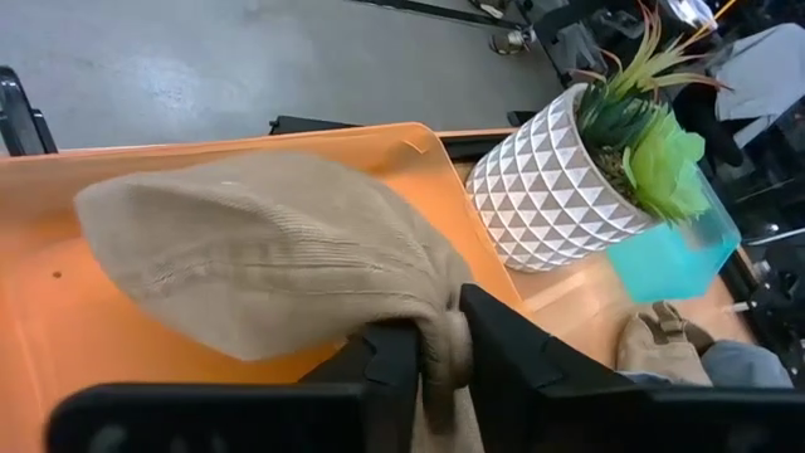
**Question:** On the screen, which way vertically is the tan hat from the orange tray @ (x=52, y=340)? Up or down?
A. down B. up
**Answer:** B. up

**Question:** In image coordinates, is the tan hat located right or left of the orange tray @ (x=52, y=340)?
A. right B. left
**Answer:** A. right

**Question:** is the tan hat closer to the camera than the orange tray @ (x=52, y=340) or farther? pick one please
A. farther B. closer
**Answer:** B. closer

